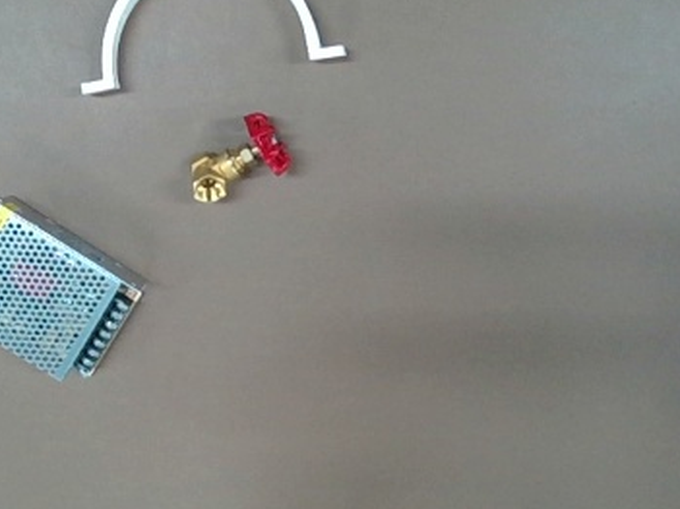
Estimate depth: point column 310, row 380.
Roughly 24.7 inches
How far are point column 227, row 248 and point column 154, row 496 from each other?
Roughly 9.0 inches
Estimate how far from the lens point column 452, row 165 is.
Roughly 23.7 inches
